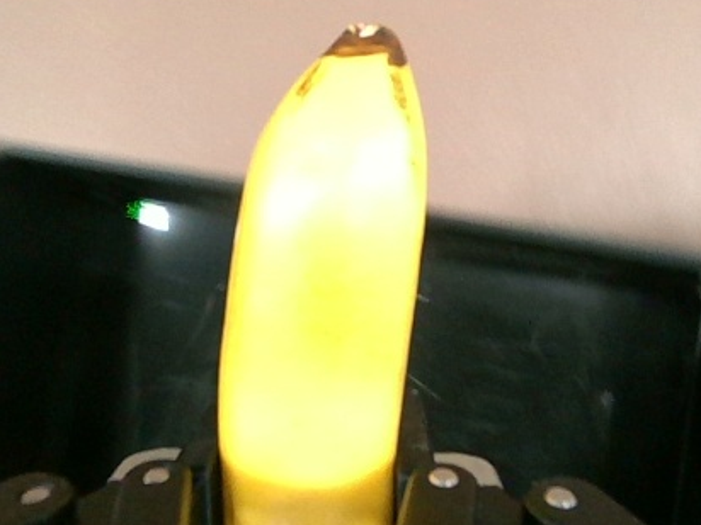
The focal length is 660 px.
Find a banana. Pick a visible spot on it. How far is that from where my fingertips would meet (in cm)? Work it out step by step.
Where the fingertips would meet: pixel (316, 448), depth: about 16.4 cm
Banana: pixel (330, 209), depth: about 11.7 cm
Forward = object depth - fingertip depth = 11.7 - 16.4 = -4.7 cm
Right of the fingertips: about 0.6 cm
Down from the fingertips: about -6.0 cm
Distance = sqrt(forward^2 + right^2 + down^2) = sqrt((-4.7)^2 + 0.6^2 + (-6.0)^2) = 7.6 cm
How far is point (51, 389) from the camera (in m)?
0.300
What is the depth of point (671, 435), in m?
0.309
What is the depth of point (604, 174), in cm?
31.8
